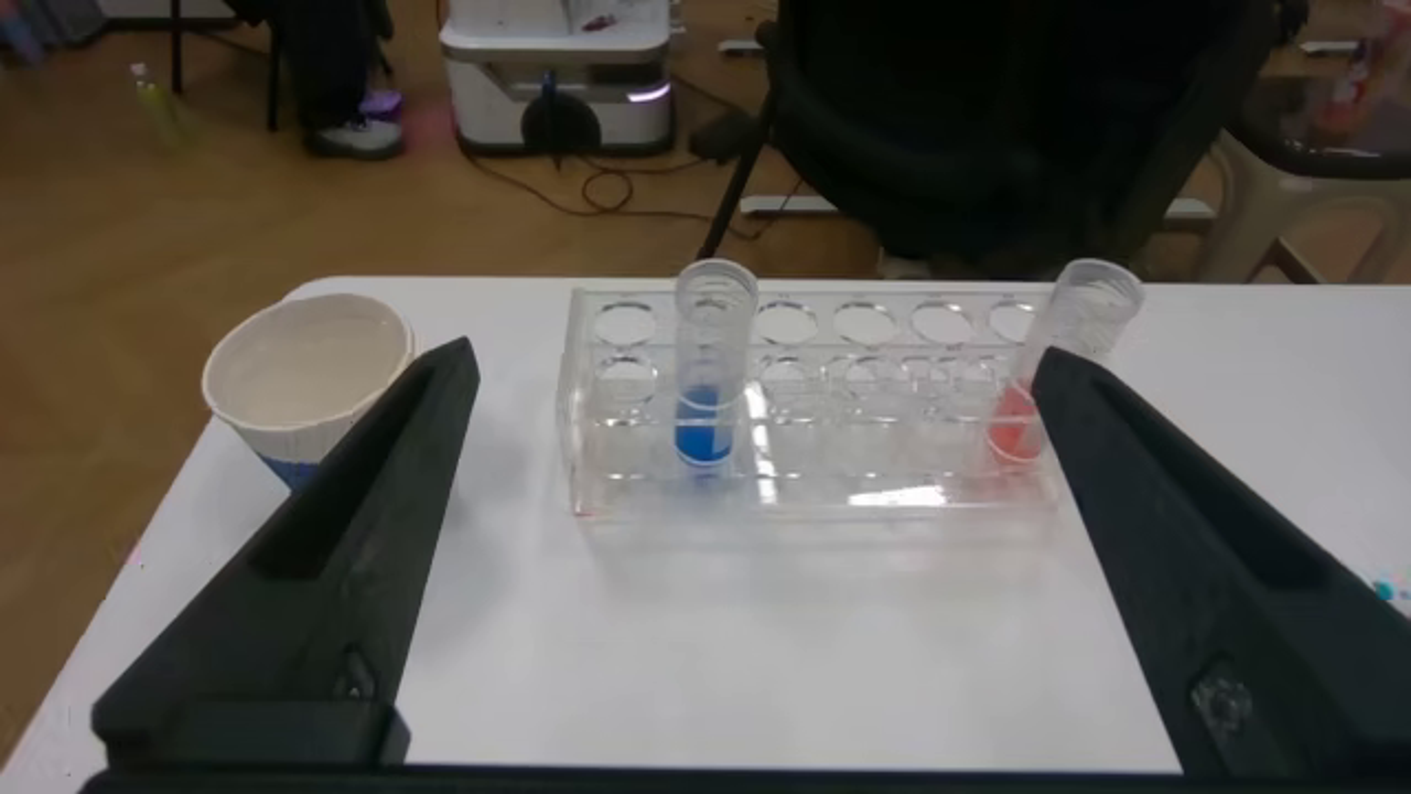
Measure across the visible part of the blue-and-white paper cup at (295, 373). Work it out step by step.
Real span ≈ 7.8 cm
Opposite edges: (238, 436), (366, 296)
Span in the image = √((366 − 238)² + (436 − 296)²) = 190 px
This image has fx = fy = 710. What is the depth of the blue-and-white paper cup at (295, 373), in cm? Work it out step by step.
Depth = focal length × real span / span in the image = 710 × 7.8 / 190 = 29.1 cm
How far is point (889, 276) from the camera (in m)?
1.524
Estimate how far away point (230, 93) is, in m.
2.111
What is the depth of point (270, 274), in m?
1.554
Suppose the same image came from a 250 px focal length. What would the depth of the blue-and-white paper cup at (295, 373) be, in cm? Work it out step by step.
Depth = focal length × real span / span in the image = 250 × 7.8 / 190 = 10.3 cm
